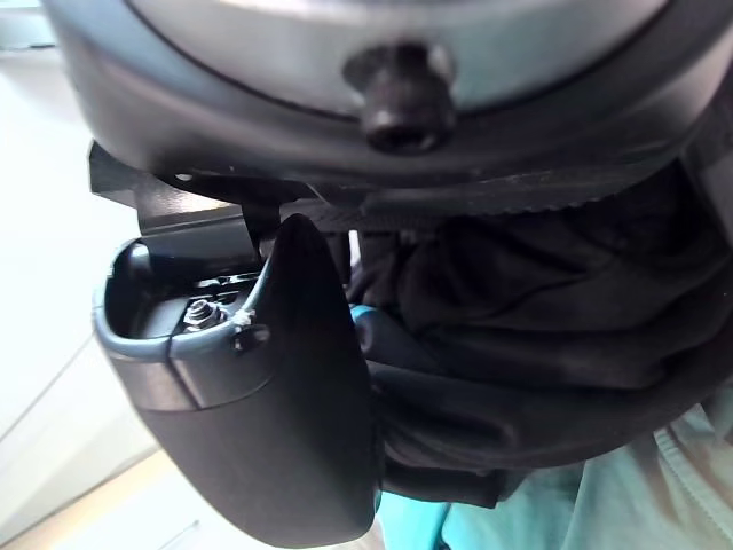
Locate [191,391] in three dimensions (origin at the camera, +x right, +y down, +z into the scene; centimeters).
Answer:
(-2.9, 1.8, 5.5)

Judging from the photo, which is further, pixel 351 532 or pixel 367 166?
pixel 351 532

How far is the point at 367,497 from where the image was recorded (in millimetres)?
88

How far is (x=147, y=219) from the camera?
0.207ft

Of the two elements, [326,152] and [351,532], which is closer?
[326,152]

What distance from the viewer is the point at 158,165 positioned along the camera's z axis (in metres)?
0.06

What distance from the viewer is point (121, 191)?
63 mm

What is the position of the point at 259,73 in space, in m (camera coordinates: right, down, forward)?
(-0.015, -0.027, 0.045)

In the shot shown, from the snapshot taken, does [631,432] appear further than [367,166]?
Yes

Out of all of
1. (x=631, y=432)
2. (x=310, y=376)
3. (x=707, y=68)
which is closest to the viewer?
(x=707, y=68)

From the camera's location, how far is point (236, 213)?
0.06 metres

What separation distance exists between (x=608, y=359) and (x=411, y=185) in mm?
78

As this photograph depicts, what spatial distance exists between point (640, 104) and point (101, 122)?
0.08m

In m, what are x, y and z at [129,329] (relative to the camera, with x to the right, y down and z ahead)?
(-0.043, 0.009, 0.060)

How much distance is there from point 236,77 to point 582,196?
62 mm

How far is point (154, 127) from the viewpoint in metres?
0.05

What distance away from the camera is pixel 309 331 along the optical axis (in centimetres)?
6.8

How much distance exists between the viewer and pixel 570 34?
42 mm

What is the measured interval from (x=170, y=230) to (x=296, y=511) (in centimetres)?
6.5

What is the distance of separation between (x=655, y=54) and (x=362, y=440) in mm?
89

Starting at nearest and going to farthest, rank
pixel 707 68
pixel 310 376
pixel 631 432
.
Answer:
pixel 707 68 < pixel 310 376 < pixel 631 432

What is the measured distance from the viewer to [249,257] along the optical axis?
0.07 metres
